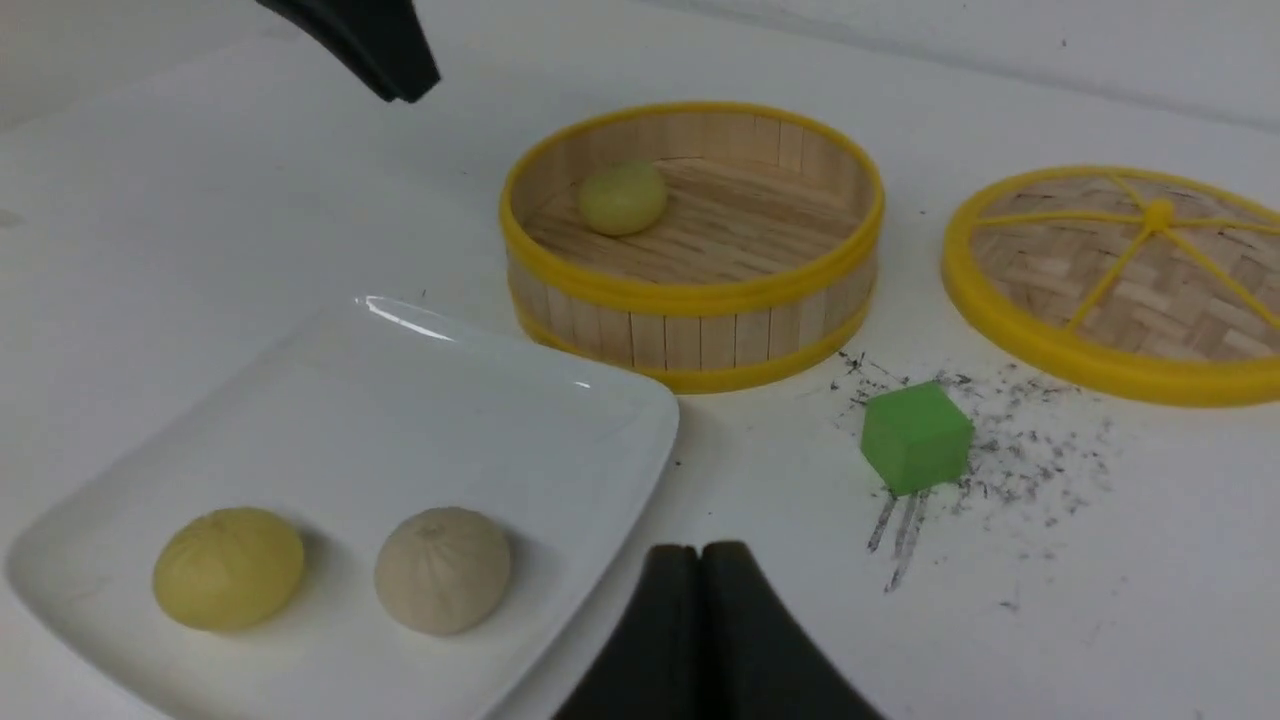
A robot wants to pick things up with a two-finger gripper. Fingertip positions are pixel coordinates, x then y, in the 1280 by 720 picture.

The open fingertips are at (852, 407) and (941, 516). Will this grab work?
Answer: Yes

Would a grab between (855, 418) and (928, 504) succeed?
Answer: Yes

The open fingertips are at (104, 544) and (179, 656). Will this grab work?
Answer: No

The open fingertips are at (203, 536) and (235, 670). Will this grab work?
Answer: Yes

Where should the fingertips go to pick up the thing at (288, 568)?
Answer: [[142, 588], [341, 566]]

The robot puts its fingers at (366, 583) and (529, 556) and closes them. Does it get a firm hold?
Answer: Yes

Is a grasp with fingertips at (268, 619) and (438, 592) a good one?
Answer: No

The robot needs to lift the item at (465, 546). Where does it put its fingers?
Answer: [[361, 609], [525, 543]]

